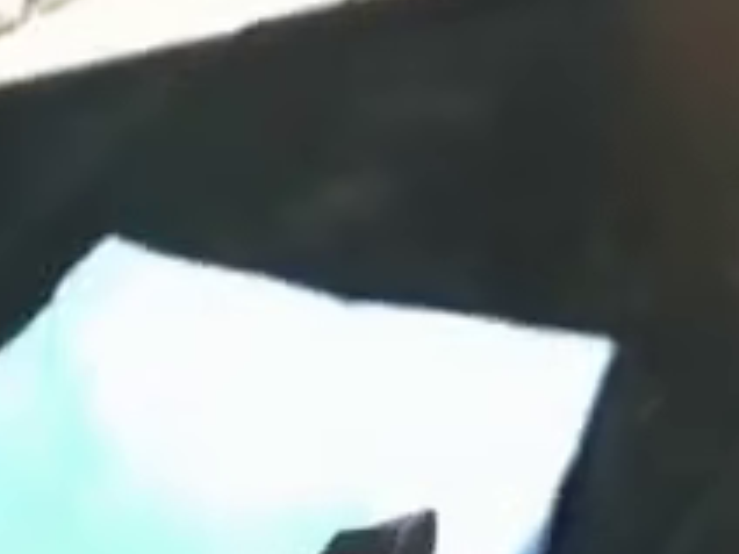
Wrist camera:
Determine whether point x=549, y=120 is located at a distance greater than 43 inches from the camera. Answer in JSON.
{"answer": false}
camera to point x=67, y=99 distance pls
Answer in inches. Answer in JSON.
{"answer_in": 37.5}
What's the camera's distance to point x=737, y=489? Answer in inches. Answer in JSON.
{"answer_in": 12.1}
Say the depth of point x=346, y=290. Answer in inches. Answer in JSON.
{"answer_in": 19.8}
